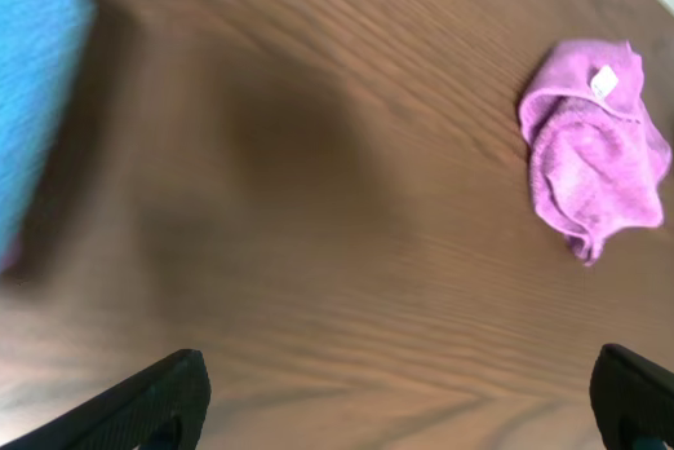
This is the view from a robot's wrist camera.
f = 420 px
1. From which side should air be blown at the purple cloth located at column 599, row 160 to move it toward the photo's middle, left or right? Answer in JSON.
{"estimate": "right"}
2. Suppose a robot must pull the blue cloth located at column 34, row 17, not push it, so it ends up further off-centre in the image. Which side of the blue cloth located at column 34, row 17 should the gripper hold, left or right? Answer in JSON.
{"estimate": "left"}
